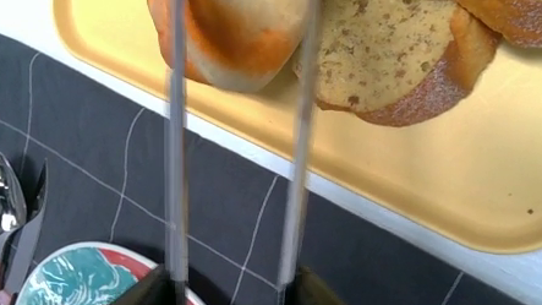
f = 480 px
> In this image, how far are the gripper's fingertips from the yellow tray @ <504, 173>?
121 mm
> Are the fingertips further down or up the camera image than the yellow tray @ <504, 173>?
down
